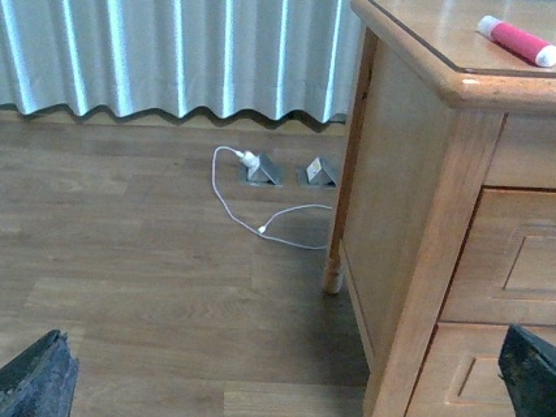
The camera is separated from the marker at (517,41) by 0.442 meters.
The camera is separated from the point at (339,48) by 1.610 meters.
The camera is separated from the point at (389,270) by 0.585 meters.
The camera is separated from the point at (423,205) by 0.471 meters.
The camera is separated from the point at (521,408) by 0.095 meters.
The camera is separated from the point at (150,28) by 1.565 meters.
